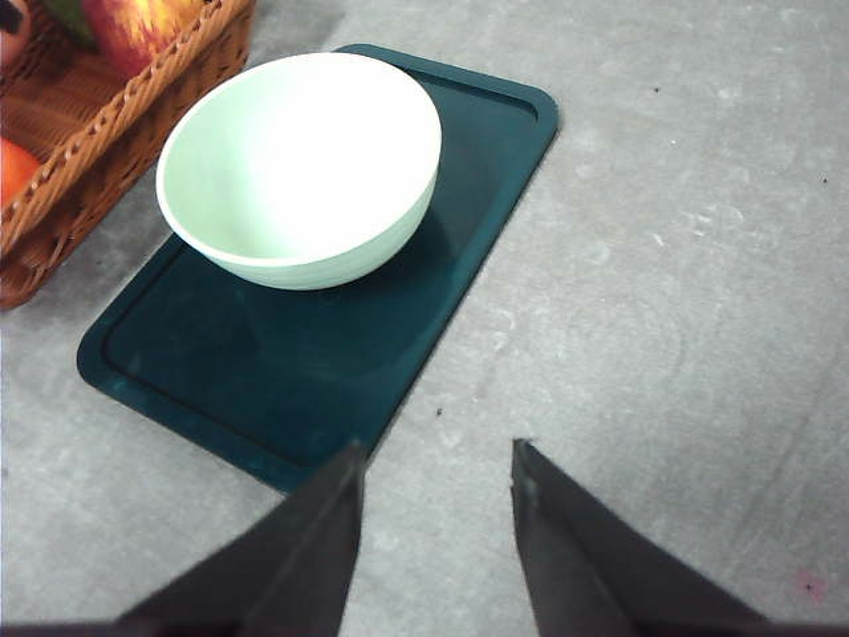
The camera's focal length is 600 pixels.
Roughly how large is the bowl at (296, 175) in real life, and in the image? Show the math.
Physical span: about 13.1 cm
Opposite edges: (157, 171), (435, 171)
Span in pixels = 435 - 157 = 278 px
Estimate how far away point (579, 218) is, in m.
0.321
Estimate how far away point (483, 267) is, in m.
0.312
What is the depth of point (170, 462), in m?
0.276
